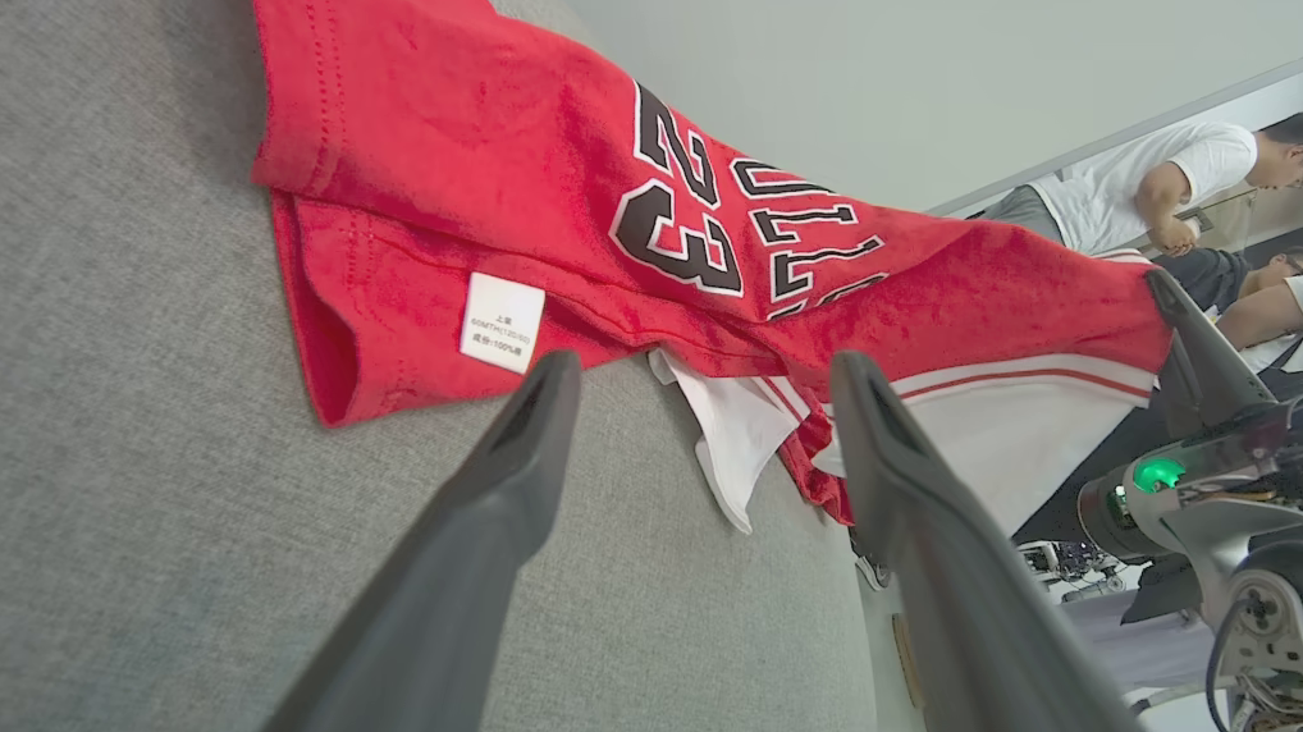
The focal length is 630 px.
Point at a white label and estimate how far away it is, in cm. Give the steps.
Position in the image: (504, 303)
Edge pixels: (490, 362), (510, 281)
Apparent span = sqrt((510 - 490)^2 + (362 - 281)^2) = 83 px
Physical span: about 2.8 cm
Distance from the camera = focal length * physical span / apparent span = 630 * 2.8 / 83 = 21.3 cm
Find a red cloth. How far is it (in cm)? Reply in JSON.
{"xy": [470, 154], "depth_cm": 19.1}
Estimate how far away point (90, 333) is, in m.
0.12
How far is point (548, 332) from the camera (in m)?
0.23
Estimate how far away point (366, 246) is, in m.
0.17
